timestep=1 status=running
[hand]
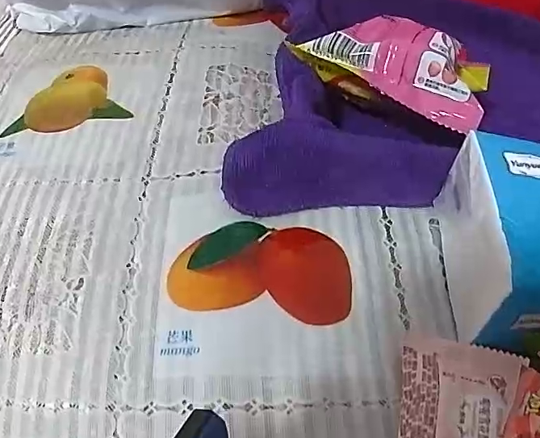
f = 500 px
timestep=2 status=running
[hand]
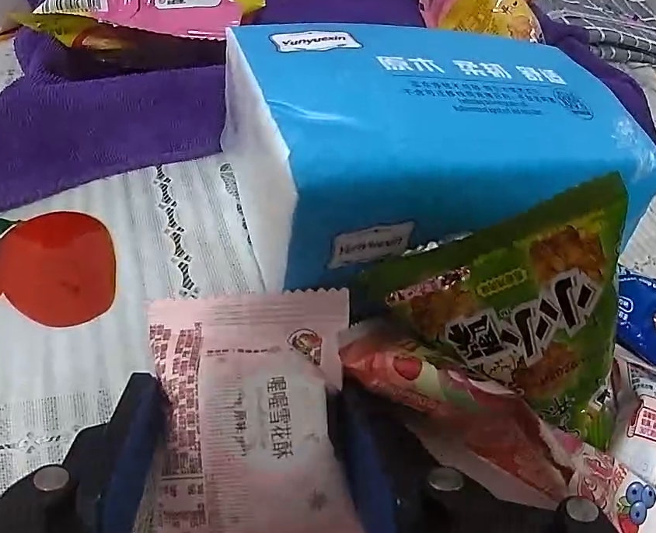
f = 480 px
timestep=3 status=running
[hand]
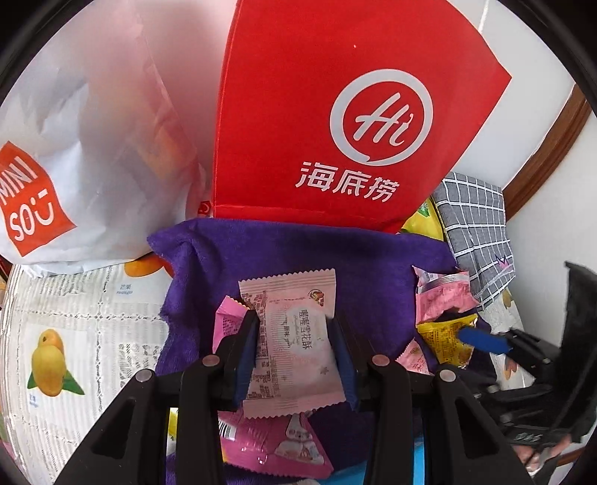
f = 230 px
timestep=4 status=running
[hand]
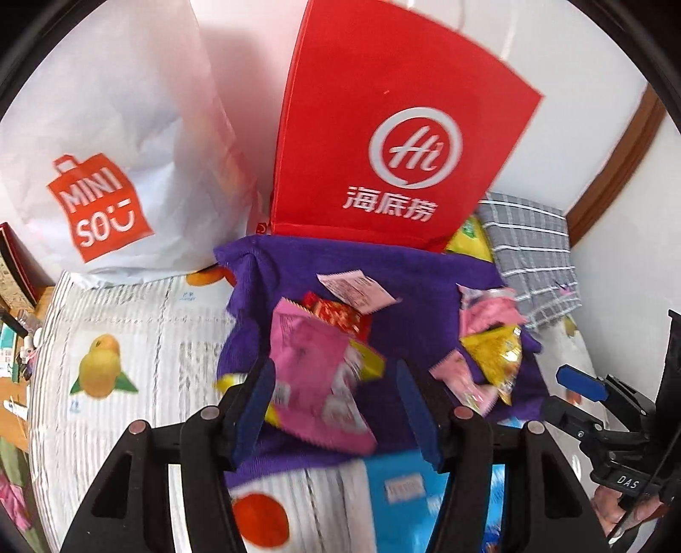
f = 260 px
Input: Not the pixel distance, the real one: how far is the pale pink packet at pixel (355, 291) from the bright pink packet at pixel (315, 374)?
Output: Just about 116 mm.
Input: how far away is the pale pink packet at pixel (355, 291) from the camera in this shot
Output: Close to 249 mm.
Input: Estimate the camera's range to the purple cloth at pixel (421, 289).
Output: It's roughly 302 mm from the lens.
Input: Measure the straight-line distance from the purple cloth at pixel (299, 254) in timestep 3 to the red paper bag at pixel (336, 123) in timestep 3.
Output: Straight line: 127 mm.
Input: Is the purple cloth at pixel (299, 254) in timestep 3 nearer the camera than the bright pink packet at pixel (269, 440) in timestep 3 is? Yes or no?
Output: No.
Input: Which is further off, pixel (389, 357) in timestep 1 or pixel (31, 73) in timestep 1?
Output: My answer is pixel (31, 73) in timestep 1.
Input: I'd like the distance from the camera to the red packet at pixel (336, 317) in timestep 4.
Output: Depth: 229 mm.
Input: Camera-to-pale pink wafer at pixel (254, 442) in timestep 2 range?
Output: Estimated at 97 mm.
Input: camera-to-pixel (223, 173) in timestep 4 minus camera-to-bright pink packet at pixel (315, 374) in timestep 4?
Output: Something like 36 mm.
